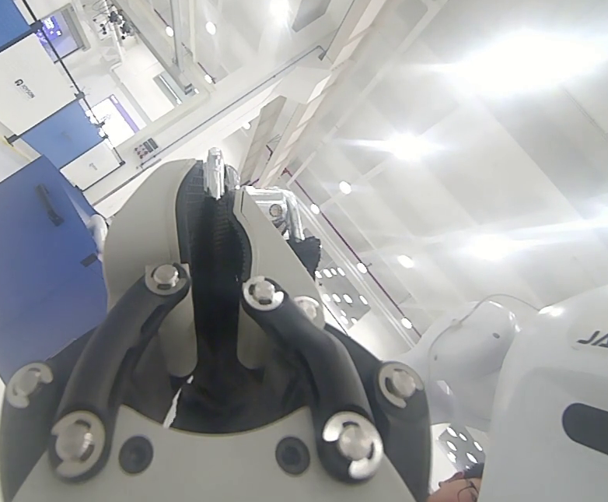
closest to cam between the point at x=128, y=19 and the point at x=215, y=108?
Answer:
point at x=215, y=108
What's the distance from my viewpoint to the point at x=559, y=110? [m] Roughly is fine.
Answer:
3.7
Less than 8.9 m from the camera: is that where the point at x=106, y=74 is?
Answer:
Yes.
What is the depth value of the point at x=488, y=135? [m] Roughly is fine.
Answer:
4.3
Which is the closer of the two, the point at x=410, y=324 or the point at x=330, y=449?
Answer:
point at x=330, y=449
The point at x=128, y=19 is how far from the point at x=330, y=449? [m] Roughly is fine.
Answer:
7.6
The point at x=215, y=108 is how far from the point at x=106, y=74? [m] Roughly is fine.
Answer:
2.7
